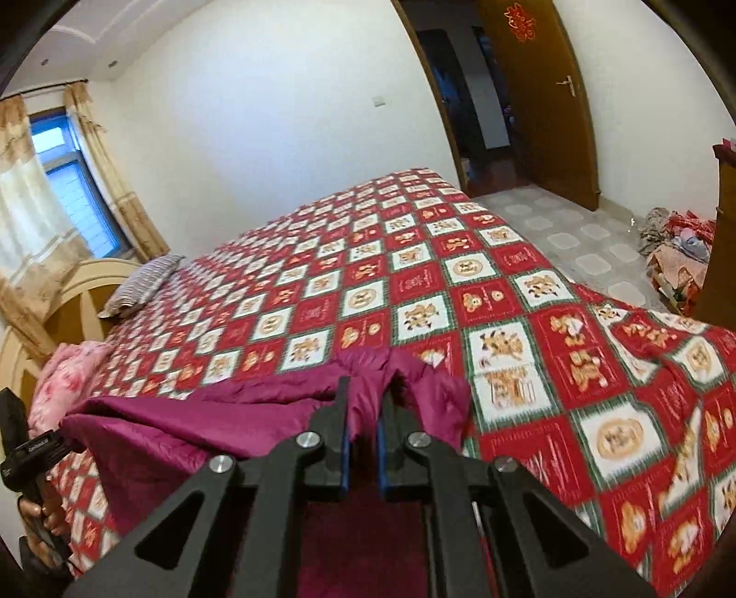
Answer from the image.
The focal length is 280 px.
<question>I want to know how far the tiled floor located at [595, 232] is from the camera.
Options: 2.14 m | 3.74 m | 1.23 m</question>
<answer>1.23 m</answer>
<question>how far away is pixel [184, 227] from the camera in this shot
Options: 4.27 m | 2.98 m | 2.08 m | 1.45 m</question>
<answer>2.08 m</answer>
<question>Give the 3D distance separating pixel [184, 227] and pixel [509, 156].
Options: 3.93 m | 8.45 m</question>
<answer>3.93 m</answer>
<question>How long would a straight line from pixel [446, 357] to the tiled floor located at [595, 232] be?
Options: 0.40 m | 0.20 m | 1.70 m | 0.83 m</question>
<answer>1.70 m</answer>
